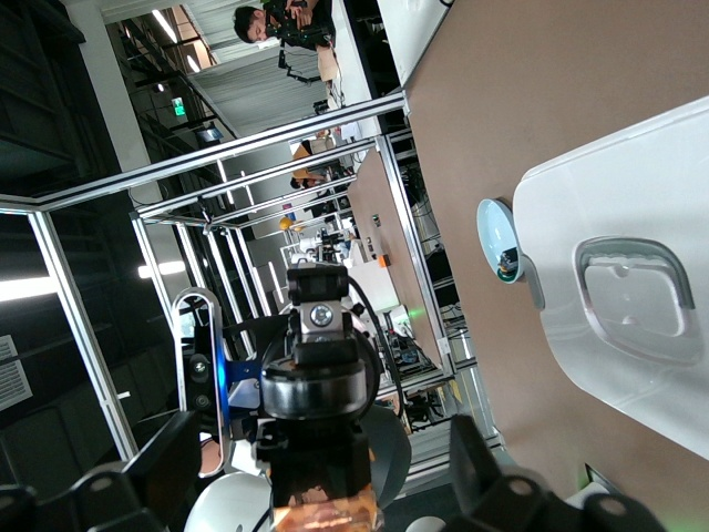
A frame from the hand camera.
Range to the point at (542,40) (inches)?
23.2 in
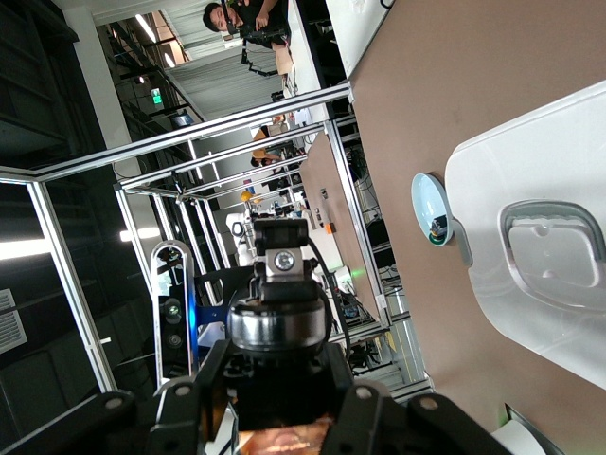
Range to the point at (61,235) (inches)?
50.6 in
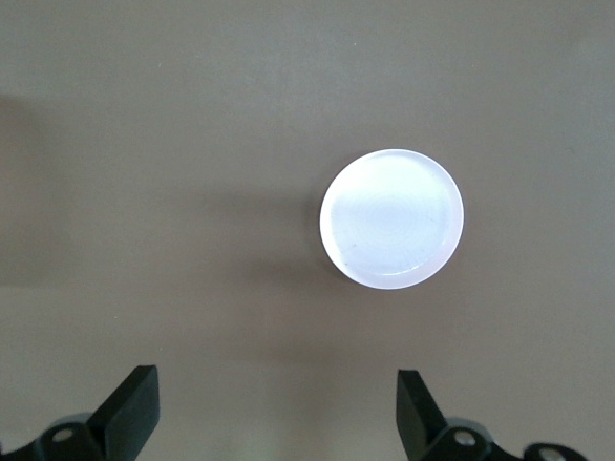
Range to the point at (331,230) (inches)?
21.0 in
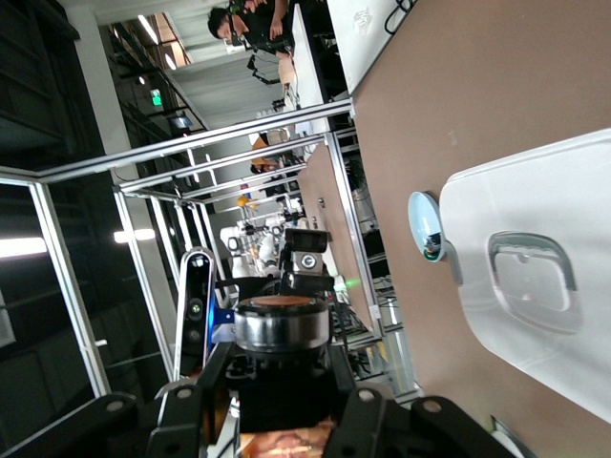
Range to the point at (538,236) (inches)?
12.8 in
